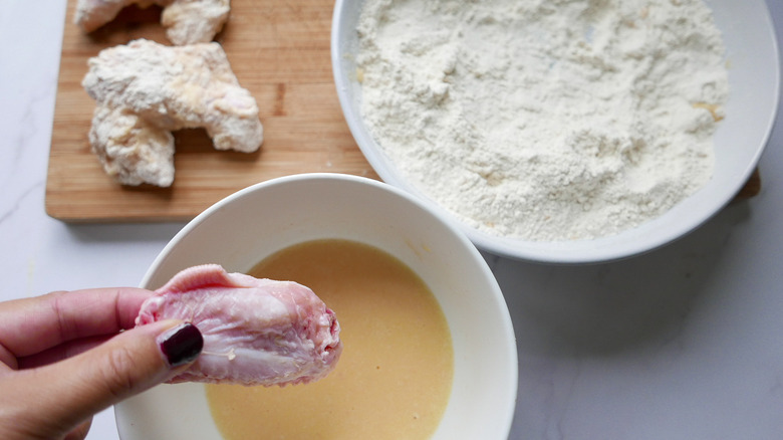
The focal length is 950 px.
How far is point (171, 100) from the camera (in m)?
0.493
